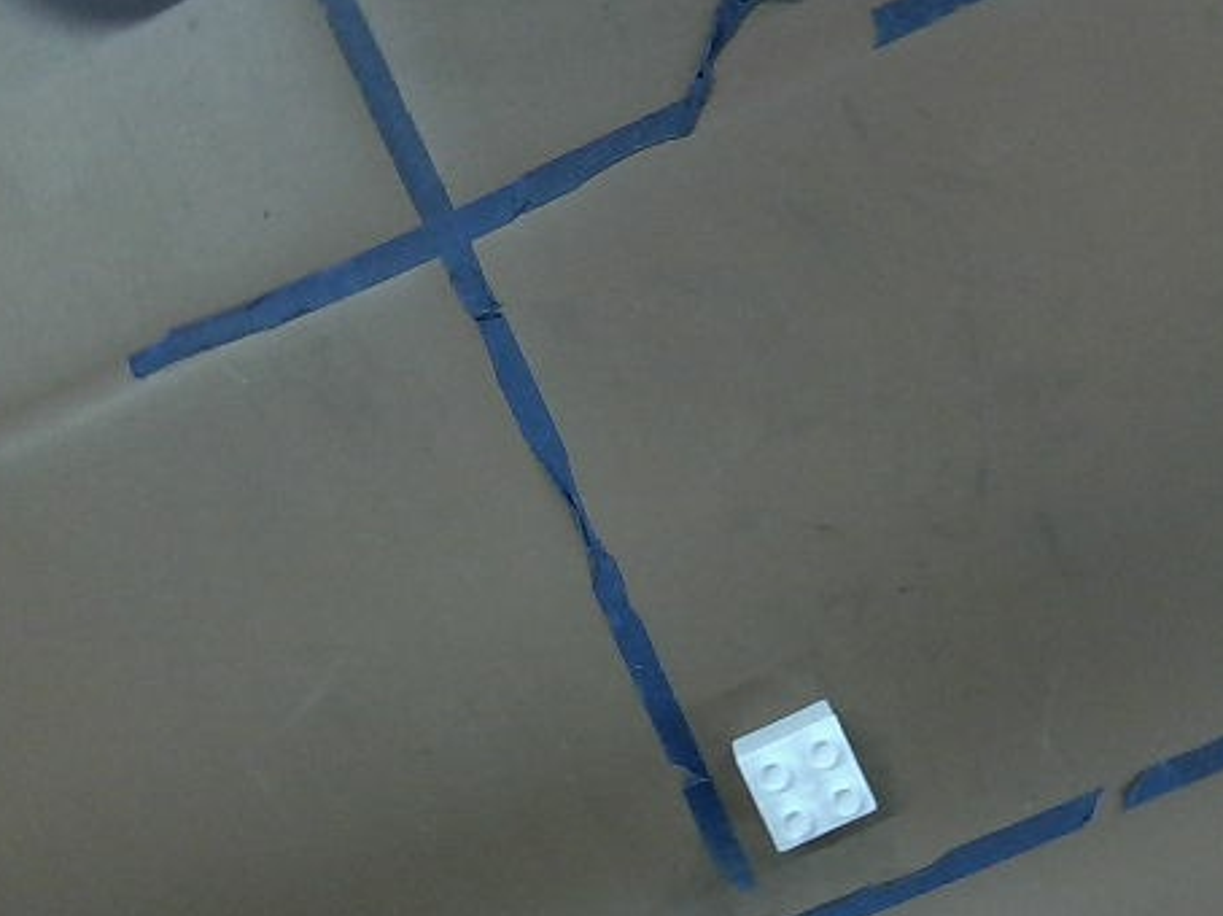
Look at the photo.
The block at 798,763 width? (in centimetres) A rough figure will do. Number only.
3
